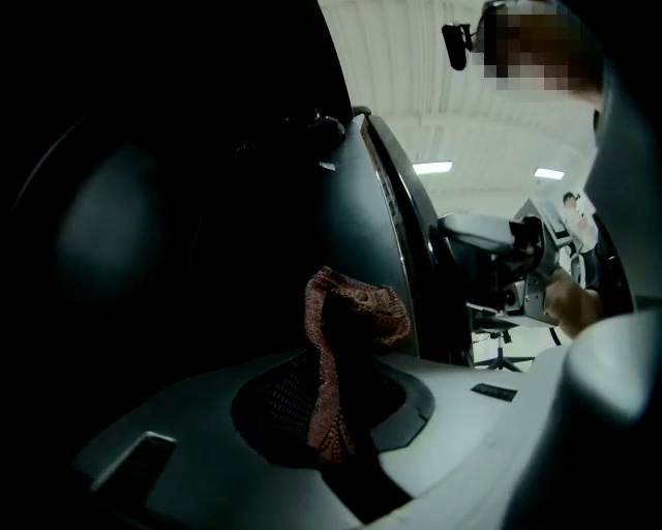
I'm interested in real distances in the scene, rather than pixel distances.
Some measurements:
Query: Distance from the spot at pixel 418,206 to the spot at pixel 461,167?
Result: 337.8 cm
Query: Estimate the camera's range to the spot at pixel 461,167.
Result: 206.4 cm
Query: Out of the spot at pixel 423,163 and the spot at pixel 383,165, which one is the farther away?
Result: The spot at pixel 423,163
